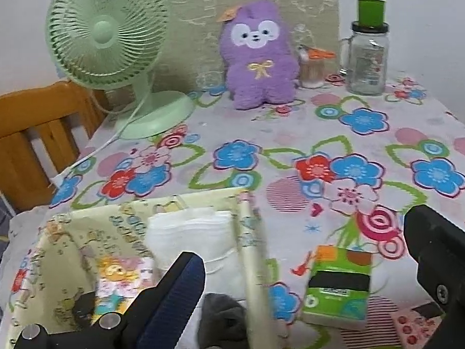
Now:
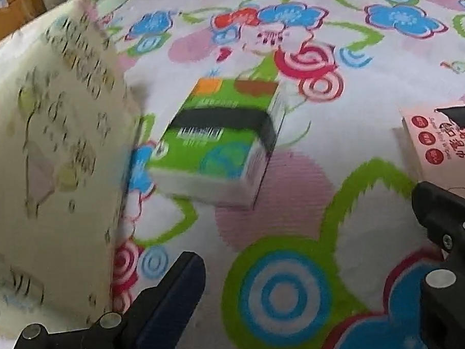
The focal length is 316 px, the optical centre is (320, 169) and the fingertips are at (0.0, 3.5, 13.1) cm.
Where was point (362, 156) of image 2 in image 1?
[423, 299]
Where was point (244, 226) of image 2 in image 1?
[360, 341]
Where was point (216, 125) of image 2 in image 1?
[344, 287]
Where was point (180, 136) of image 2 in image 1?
[322, 292]
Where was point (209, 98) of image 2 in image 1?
[333, 265]
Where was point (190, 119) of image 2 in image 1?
[324, 280]
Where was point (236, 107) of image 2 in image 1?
[351, 273]
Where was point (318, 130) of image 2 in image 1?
[393, 281]
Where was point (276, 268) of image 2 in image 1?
out of view
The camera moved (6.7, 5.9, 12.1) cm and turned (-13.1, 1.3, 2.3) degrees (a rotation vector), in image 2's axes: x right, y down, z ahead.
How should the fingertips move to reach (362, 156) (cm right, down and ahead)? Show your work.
Same point in image 1: (423, 299)
Lens distortion: too large to triangulate
Depth by eye ≈ 16.6 cm
Right of the camera = (x - centre x) × depth / focal length = (362 - 320) × 16.6 / 316 = 2.2 cm
Down from the camera = (y - centre y) × depth / focal length = (156 - 169) × 16.6 / 316 = -0.7 cm
From the fingertips = (right, down, depth) - fingertips = (2.2, -0.7, 16.6) - (0.0, 3.5, 13.1) = (2.2, -4.2, 3.5) cm
Would closing now pinch that exact spot? no
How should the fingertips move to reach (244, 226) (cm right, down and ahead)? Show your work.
Same point in image 1: (360, 341)
Lens distortion: too large to triangulate
Depth by eye ≈ 14.1 cm
Right of the camera = (x - centre x) × depth / focal length = (244 - 320) × 14.1 / 316 = -3.4 cm
Down from the camera = (y - centre y) × depth / focal length = (226 - 169) × 14.1 / 316 = 2.5 cm
From the fingertips = (right, down, depth) - fingertips = (-3.4, 2.5, 14.1) - (0.0, 3.5, 13.1) = (-3.4, -1.0, 1.0) cm
Would closing now pinch that exact spot? maybe
